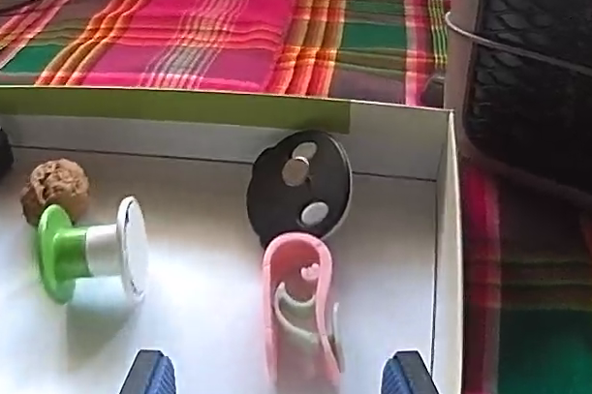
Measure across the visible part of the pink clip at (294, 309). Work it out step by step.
True size ≈ 2.1 cm
Edge pixels: (267, 311), (336, 308)
Size in pixels = √((336 - 267)² + (311 - 308)²) = 69 px
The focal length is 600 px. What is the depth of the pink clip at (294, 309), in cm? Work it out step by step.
Distance = focal length × true size / size in pixels = 600 × 2.1 / 69 = 18.3 cm
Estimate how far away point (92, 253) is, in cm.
18.1
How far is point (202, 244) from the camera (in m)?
0.21
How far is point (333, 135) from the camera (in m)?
0.22
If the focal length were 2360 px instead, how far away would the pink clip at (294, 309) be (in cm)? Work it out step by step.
Distance = focal length × true size / size in pixels = 2360 × 2.1 / 69 = 71.8 cm
